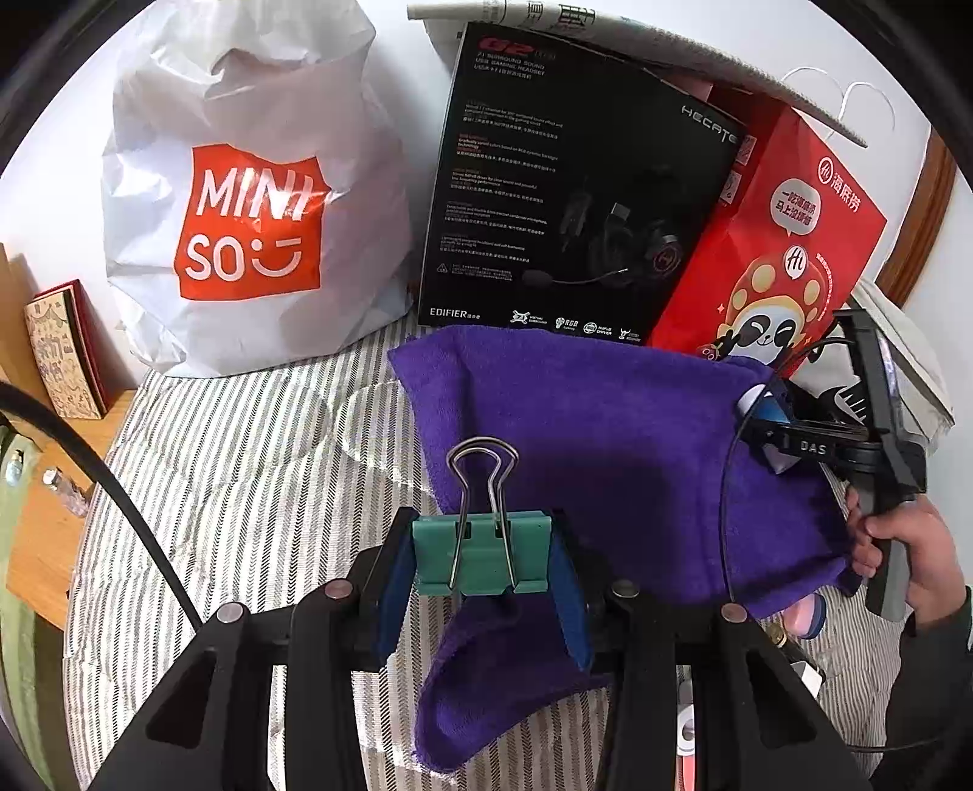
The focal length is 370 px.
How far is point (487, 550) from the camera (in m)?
0.106
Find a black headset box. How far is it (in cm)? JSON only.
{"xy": [582, 174], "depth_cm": 19.8}
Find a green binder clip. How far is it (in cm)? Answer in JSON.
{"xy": [498, 553], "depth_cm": 10.6}
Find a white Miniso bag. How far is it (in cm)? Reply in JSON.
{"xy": [255, 207], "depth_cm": 12.7}
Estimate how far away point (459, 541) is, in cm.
10.5
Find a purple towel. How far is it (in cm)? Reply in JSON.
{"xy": [619, 435], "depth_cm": 24.9}
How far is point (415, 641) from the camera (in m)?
0.151
